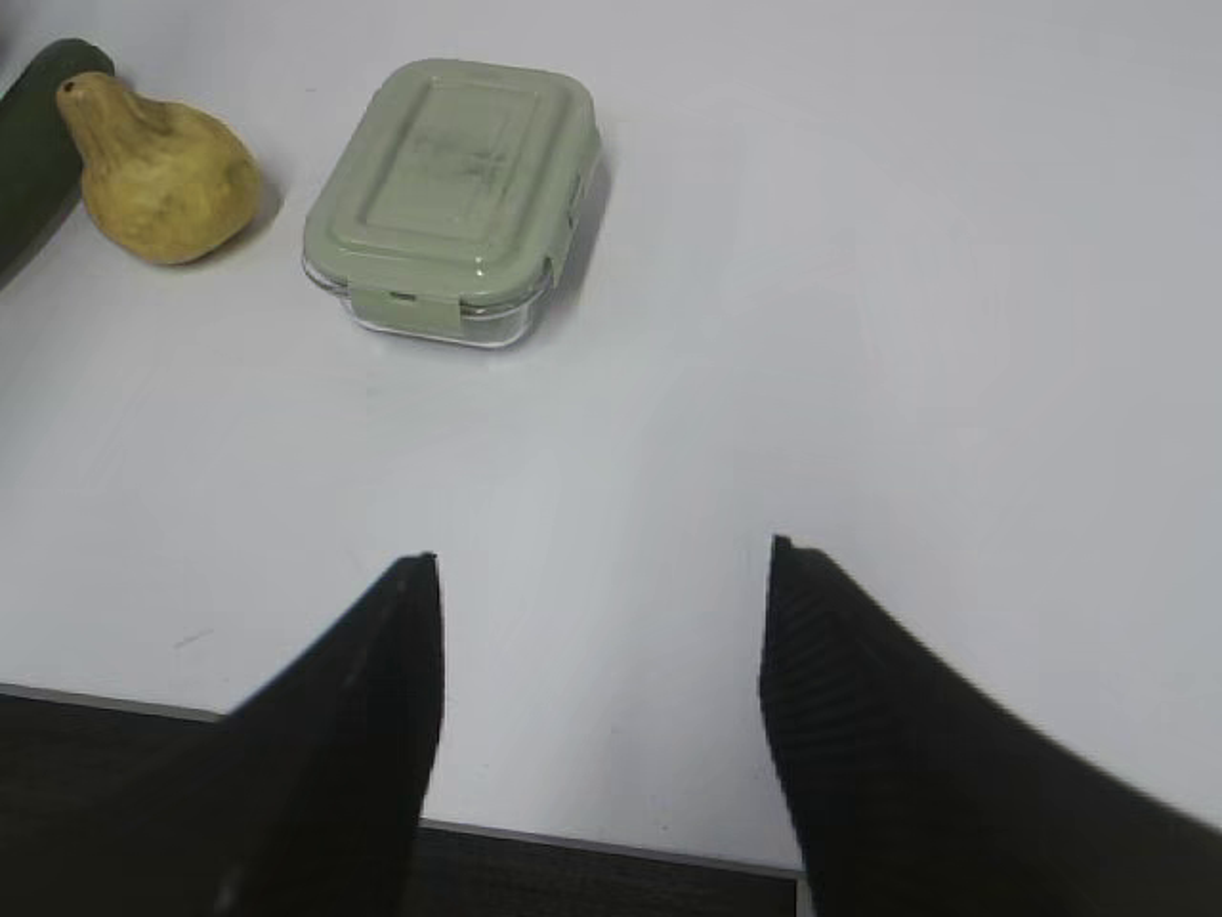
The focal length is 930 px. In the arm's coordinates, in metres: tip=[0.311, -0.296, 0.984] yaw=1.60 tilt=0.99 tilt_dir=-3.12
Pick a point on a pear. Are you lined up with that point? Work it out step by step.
Pear: at (163, 172)
Going straight down, the gripper lands at: (589, 864)
Error right in the image ≈ -0.182 m
Error up in the image ≈ 0.267 m
Image right, in the arm's axes = (cos(yaw), sin(yaw)) = (cos(1.60), sin(1.60)) = (-0.029, 1.000)
Image up, in the arm's axes = (-sin(yaw), cos(yaw)) = (-1.000, -0.029)
Move = error right · image right + error up · image up = -0.182 · (-0.029, 1.000) + 0.267 · (-1.000, -0.029) = (-0.262, -0.190) m
Goal = tip + move = (0.311, -0.296) + (-0.262, -0.190) = (0.049, -0.486) m
Length of the move = √((-0.262)² + (-0.190)²) = 0.324 m
Lined up (within 0.02 m)? 0.324 ≥ 0.02, so no
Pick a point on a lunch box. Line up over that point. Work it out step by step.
Lunch box: at (455, 197)
Going straight down, the gripper lands at: (589, 864)
Error right in the image ≈ -0.055 m
Error up in the image ≈ 0.244 m
Image right, in the arm's axes = (cos(yaw), sin(yaw)) = (cos(1.60), sin(1.60)) = (-0.029, 1.000)
Image up, in the arm's axes = (-sin(yaw), cos(yaw)) = (-1.000, -0.029)
Move = error right · image right + error up · image up = -0.055 · (-0.029, 1.000) + 0.244 · (-1.000, -0.029) = (-0.242, -0.062) m
Goal = tip + move = (0.311, -0.296) + (-0.242, -0.062) = (0.069, -0.358) m
Length of the move = √((-0.242)² + (-0.062)²) = 0.250 m
Already lined up (within 0.02 m)? 0.250 ≥ 0.02, so no
